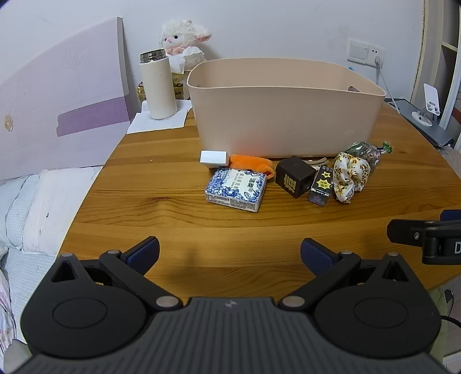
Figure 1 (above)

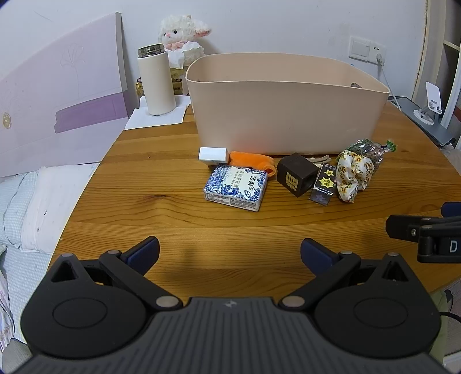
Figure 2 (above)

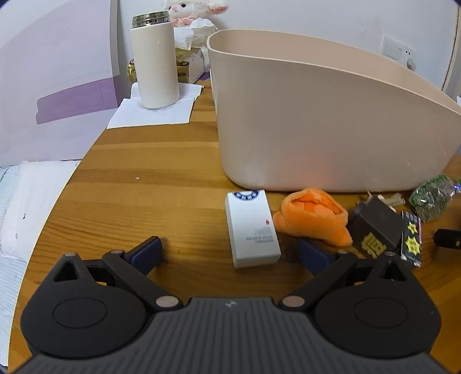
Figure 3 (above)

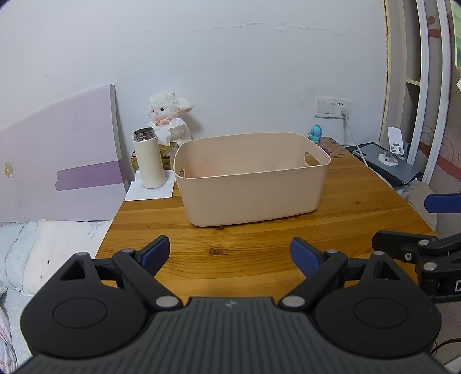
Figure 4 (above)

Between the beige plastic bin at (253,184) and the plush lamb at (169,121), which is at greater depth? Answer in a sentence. Seen from the camera, of the beige plastic bin at (253,184) and the plush lamb at (169,121) the further one is the plush lamb.
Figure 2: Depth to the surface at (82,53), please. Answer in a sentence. The distance between the lens and the surface at (82,53) is 19.6 in.
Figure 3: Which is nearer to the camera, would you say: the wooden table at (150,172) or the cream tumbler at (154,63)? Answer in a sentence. In the depth comparison of the wooden table at (150,172) and the cream tumbler at (154,63), the closer one is the wooden table.
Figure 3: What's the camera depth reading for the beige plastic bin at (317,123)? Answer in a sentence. Measured from the camera, the beige plastic bin at (317,123) is 5.0 in away.
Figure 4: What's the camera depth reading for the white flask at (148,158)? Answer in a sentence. The white flask at (148,158) lies at roughly 20.0 in from the camera.
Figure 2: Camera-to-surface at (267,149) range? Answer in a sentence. The distance between the lens and the surface at (267,149) is 11.4 in.
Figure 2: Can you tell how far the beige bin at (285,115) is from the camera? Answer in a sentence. The camera sees the beige bin at (285,115) at a depth of 9.8 in.
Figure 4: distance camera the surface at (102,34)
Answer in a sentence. The estimated depth of the surface at (102,34) from the camera is 21.9 in.
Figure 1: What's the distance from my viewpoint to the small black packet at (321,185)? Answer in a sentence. The depth at the small black packet at (321,185) is 9.7 in.
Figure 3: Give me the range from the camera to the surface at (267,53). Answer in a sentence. In camera coordinates, the surface at (267,53) has a depth of 10.1 in.
